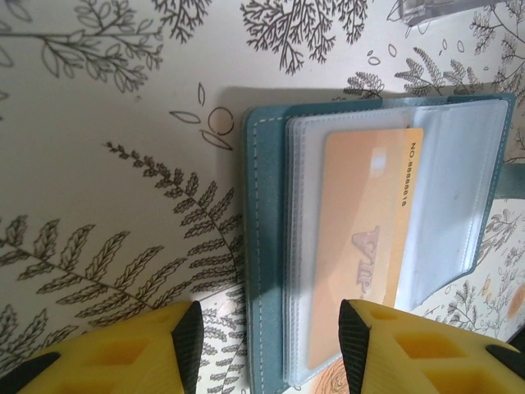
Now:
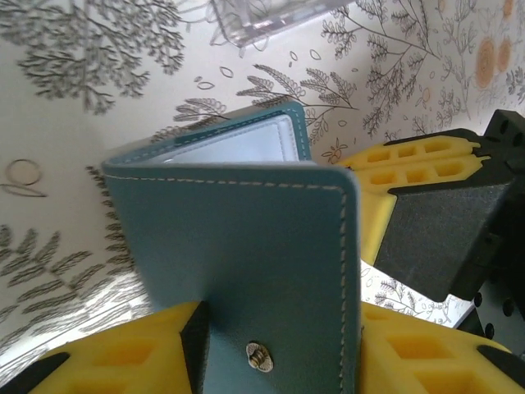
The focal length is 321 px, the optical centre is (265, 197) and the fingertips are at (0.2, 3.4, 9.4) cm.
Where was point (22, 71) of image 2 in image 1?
[242, 16]
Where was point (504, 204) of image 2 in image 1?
out of view
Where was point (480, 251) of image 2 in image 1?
out of view
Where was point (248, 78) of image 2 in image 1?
[407, 60]
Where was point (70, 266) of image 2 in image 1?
[234, 226]
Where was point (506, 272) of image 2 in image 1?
out of view
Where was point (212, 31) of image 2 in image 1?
[392, 5]
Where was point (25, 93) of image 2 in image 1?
[240, 40]
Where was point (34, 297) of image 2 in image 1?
[200, 253]
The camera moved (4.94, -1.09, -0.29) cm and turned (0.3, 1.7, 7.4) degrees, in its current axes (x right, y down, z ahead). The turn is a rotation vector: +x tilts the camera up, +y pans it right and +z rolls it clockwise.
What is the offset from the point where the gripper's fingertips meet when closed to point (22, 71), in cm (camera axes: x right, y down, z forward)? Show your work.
In image 1: (242, 16)
Lens distortion: small
Corrected for the turn = (242, 16) rotated by (-0.3, -1.7, -7.4) degrees = (209, 23)
Shift in x = 209 − 22 = 187 px
Pixels from centre = 209 − 265 = -56 px
Depth = (focal length × move right − pixels from centre × move ahead) ÷ shift = (321 × 4.94 − (-56) × (-0.29)) ÷ 187 = (1585.74 − 16.24) ÷ 187 = 1569.5 ÷ 187 = 8.4 cm
Right of the camera = (x − centre x) × depth ÷ focal length = (22 − 265) × 8.4 ÷ 321 = -6.4 cm
Down from the camera = (y − centre y) × depth ÷ focal length = (71 − 197) × 8.4 ÷ 321 = -3.3 cm
Offset = (right, down, depth) − fingertips = (-6.4, -3.3, 8.4) − (0.2, 3.4, 9.4) = (-6.6, -6.7, -1.0) cm
Between the fingers? no
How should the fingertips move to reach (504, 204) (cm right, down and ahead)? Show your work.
In image 1: out of view, so can't triangulate
Estimated depth ≈ 11.5 cm
Right of the camera = (x − centre x) × depth ÷ focal length = (504 − 265) × 11.5 ÷ 321 = 8.6 cm
Down from the camera = (y − centre y) × depth ÷ focal length = (204 − 197) × 11.5 ÷ 321 = 0.3 cm
Offset = (right, down, depth) − fingertips = (8.6, 0.3, 11.5) − (0.2, 3.4, 9.4) = (8.4, -3.1, 2.1) cm
Between the fingers? no
